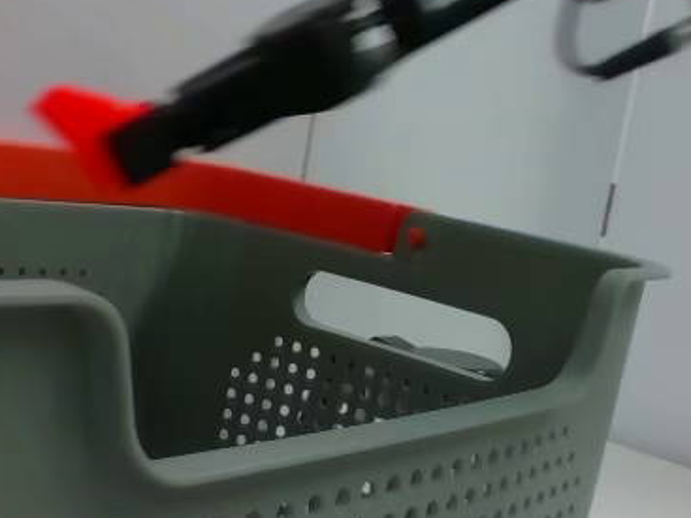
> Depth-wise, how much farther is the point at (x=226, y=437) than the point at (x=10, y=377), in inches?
14.0
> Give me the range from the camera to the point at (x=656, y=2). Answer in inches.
35.9
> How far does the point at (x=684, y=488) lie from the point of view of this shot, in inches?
33.3
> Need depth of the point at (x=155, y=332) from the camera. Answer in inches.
21.4
